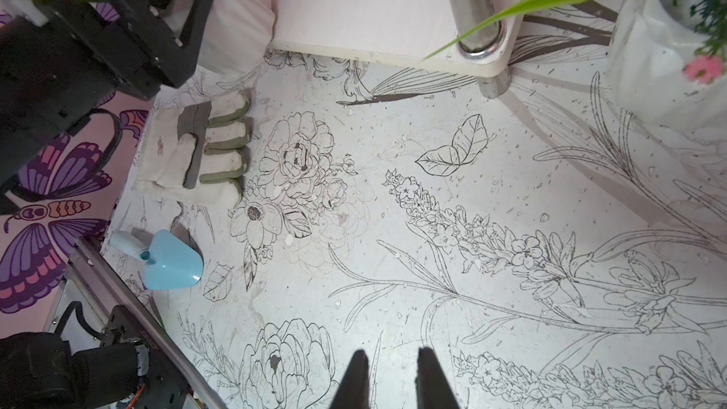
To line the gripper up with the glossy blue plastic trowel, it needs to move 285 millimetres to the left.
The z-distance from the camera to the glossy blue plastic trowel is 394 millimetres.
